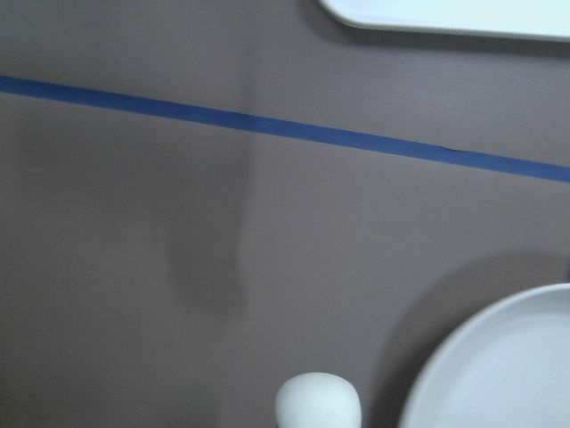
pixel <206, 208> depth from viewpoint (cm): 26.1
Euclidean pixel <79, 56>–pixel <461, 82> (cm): 24.1
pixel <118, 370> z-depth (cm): 25.9
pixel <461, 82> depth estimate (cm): 26.8
